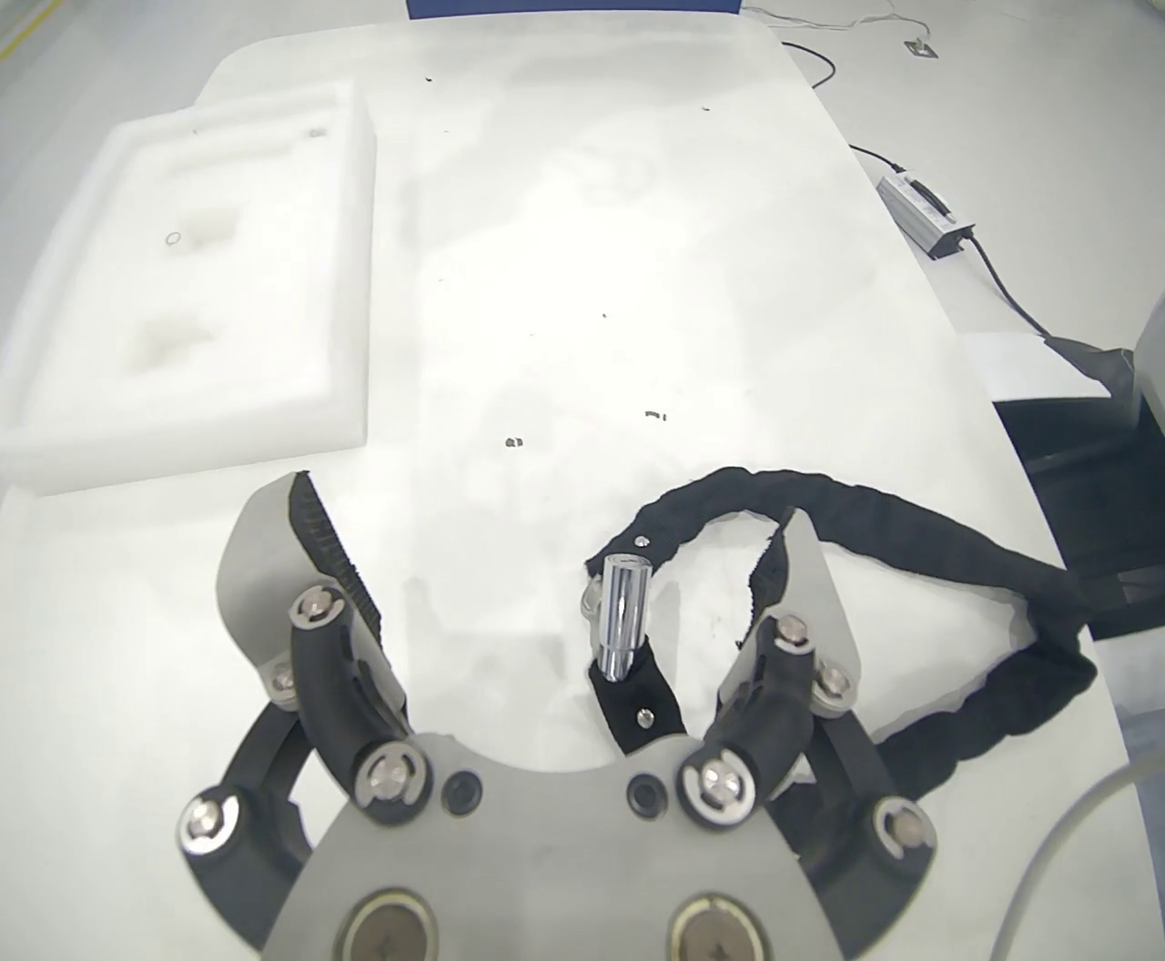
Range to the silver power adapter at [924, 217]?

about 1.097 m

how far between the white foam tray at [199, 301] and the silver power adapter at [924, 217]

about 1.596 m

